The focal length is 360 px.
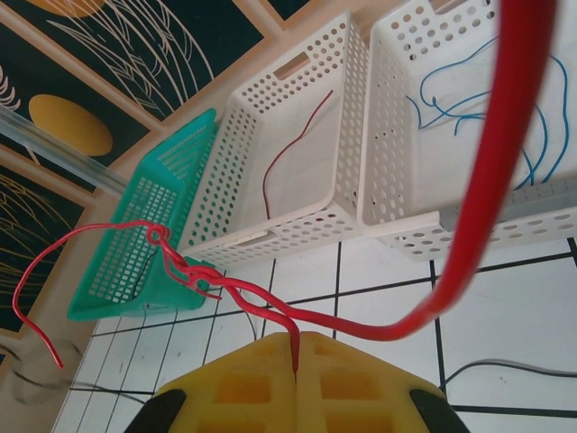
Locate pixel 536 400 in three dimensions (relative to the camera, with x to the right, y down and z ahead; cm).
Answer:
(15.5, 11.3, 22.0)

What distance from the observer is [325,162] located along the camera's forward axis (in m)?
0.483

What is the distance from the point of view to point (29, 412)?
2.228ft

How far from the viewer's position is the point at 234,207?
56.3cm

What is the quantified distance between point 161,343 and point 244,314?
182 millimetres

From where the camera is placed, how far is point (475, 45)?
0.397 meters

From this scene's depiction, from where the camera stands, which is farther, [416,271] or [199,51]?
[199,51]

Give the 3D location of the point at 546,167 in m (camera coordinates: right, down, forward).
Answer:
(0.208, -0.043, 0.284)

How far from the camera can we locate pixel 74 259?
32.25 inches

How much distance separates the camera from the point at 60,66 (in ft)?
2.178

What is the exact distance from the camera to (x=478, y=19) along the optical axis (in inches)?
15.23

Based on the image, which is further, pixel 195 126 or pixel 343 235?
pixel 195 126

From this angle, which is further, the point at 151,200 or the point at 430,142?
the point at 151,200

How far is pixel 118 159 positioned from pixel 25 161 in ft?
0.634

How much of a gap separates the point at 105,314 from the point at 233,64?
17.67 inches

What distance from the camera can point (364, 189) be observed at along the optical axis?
11.61 inches

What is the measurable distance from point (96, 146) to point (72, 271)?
0.298 m
